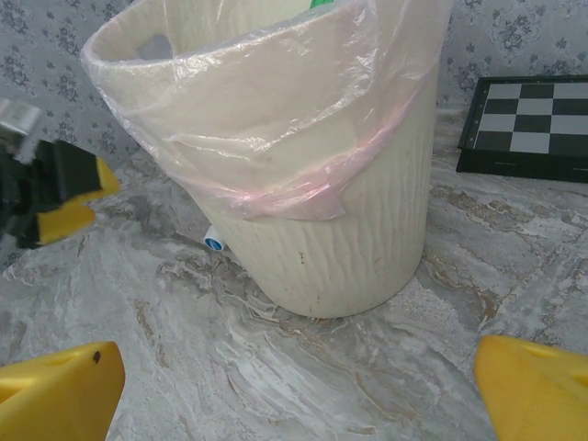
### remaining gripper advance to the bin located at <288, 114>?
11.8 cm

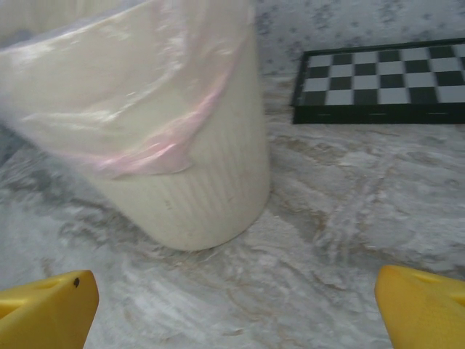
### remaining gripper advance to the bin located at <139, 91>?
11.5 cm

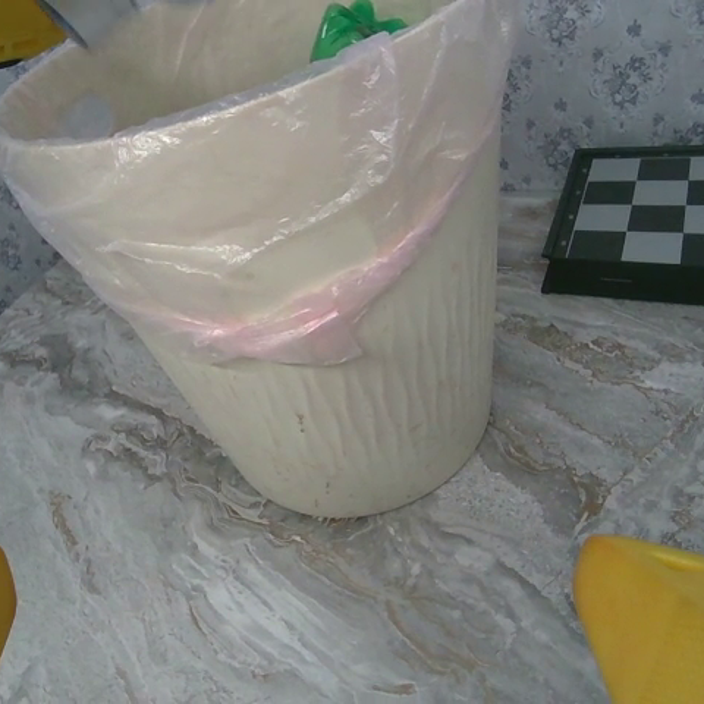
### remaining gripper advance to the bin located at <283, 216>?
13.9 cm

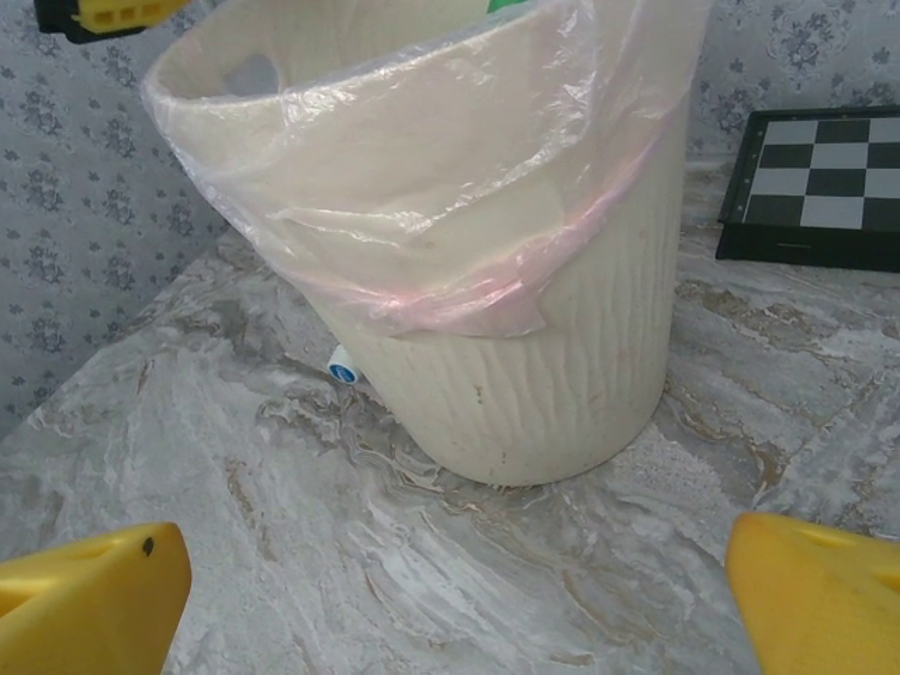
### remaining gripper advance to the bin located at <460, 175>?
11.7 cm

